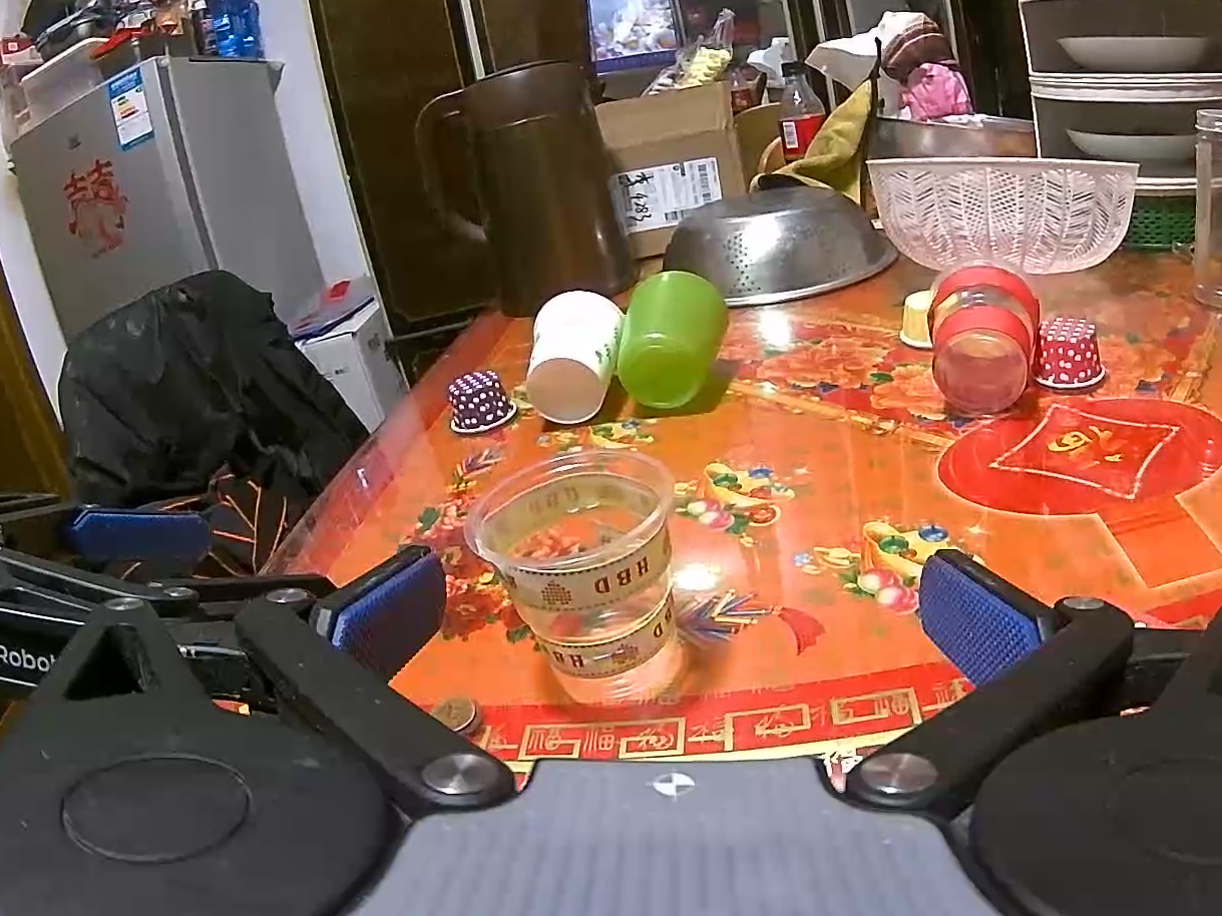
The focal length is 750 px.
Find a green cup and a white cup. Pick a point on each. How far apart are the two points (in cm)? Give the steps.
Green cup: pixel (674, 329), depth ≈ 48.3 cm
White cup: pixel (568, 374), depth ≈ 48.4 cm
Offset in the image plane ≈ 7.5 cm
Depth offset = 48.4 − 48.3 = 0.1 cm
Total distance = √(offset in the image plane² + depth offset²) = √(7.5² + 0.1²) = 7.5 cm
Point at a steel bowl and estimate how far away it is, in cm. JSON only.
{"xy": [780, 243], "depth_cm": 68.2}
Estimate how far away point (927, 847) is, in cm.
4.8
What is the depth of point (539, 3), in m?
1.233
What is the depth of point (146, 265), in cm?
128.6
